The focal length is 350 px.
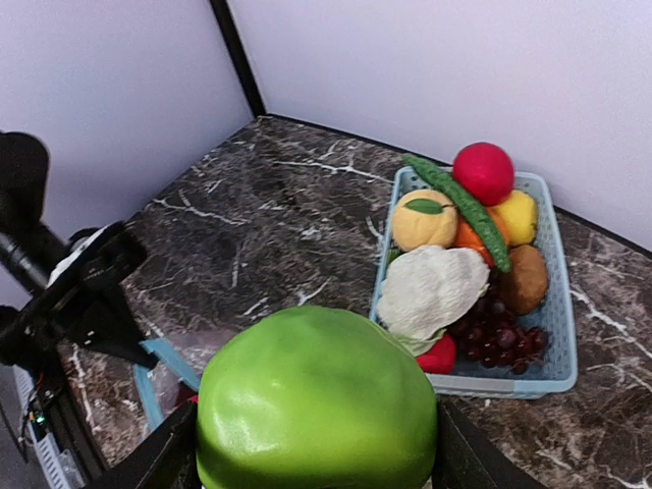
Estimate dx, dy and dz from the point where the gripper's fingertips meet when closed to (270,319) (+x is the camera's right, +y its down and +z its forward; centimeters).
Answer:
(-1.3, -3.1, 0.4)

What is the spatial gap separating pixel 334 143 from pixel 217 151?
0.946ft

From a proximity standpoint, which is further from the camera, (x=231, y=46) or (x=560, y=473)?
(x=231, y=46)

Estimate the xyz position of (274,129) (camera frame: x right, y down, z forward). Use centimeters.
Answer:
(-9.8, -27.0, 78.7)

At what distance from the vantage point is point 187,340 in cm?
46.4

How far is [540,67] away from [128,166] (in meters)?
0.80

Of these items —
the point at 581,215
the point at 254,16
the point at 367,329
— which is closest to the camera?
the point at 367,329

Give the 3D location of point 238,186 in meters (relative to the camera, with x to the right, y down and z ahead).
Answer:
(-0.153, -0.115, 0.671)

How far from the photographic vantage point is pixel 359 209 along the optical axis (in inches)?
21.91

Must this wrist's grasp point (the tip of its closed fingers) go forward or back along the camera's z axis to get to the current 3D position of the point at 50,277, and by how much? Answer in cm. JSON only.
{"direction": "forward", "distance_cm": 12.7}

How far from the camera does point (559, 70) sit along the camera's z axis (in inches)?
13.63

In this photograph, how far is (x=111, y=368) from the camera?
0.46 meters

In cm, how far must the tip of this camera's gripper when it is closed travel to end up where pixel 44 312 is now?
22.5

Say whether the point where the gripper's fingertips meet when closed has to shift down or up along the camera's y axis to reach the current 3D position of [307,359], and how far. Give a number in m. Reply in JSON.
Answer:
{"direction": "up", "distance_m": 0.025}

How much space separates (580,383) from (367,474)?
0.39 metres

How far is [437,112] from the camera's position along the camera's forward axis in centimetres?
54.7

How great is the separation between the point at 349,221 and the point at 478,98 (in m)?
0.29

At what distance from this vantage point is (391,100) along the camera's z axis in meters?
0.60

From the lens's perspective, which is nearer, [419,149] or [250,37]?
[419,149]

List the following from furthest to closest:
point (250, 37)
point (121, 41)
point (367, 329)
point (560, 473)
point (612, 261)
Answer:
point (250, 37) → point (121, 41) → point (612, 261) → point (560, 473) → point (367, 329)

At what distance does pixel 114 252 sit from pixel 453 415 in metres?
0.20

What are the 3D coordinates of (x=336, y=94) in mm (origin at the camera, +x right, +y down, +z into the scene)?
(42, -314, 680)

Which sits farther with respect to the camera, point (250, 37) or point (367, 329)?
point (250, 37)

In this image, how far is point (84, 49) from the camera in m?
0.51

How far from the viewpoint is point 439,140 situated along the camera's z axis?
0.58m

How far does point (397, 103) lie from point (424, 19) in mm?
177

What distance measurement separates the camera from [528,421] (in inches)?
11.71
